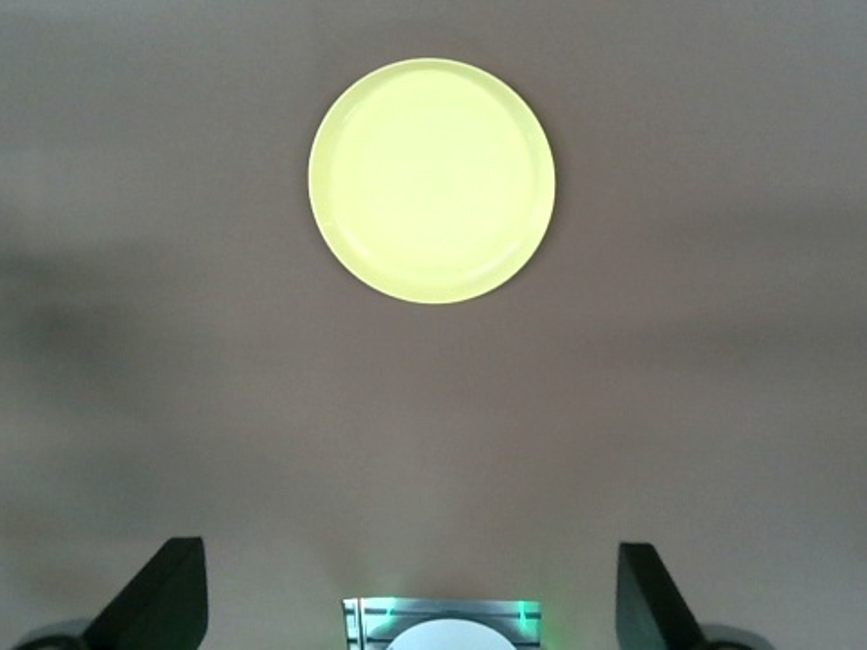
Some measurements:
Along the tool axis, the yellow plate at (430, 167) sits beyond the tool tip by 39cm.
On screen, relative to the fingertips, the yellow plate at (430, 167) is higher.
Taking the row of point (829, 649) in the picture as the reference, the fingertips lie above it.
